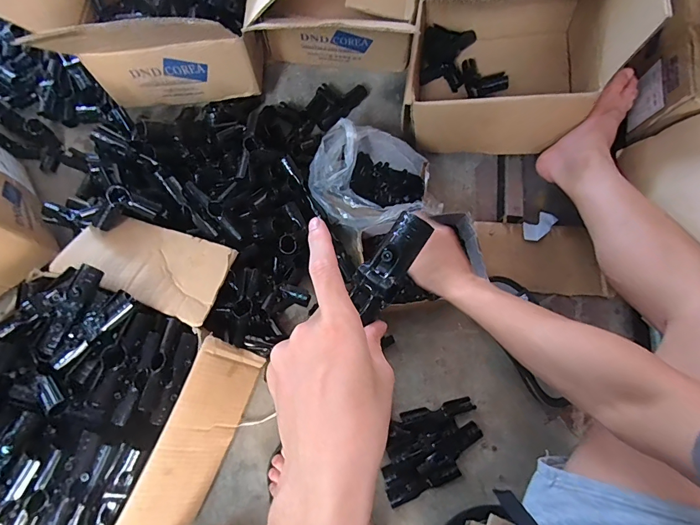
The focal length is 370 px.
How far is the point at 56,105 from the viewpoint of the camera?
0.80 metres

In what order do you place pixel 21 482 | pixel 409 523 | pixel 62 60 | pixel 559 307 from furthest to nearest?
pixel 62 60
pixel 559 307
pixel 409 523
pixel 21 482

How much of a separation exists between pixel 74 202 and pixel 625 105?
1.04 meters

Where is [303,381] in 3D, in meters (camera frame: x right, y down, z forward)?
(-0.028, 0.073, 0.227)

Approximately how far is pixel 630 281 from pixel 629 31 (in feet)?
1.25

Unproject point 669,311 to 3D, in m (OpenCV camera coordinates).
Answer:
(0.422, 0.065, 0.494)

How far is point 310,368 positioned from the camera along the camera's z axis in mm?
228

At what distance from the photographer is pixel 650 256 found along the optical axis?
53.3cm

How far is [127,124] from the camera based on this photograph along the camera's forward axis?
2.346 feet

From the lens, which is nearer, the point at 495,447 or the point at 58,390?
the point at 58,390

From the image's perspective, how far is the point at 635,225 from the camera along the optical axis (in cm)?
57.0

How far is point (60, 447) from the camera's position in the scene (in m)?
0.48

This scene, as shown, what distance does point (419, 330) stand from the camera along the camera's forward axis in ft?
2.28

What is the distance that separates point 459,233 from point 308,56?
0.52m

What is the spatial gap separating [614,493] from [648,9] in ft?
2.11

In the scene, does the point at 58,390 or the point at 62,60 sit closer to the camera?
the point at 58,390

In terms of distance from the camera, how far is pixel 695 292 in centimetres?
47.4

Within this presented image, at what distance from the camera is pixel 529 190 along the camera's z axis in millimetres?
785

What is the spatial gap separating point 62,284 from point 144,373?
7.49 inches

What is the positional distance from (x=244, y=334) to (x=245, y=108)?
470mm

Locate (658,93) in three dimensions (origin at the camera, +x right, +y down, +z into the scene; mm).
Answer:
(547, -299, 663)

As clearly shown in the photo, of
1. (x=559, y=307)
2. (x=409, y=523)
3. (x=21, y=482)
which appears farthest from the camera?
(x=559, y=307)

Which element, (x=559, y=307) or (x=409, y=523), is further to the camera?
(x=559, y=307)
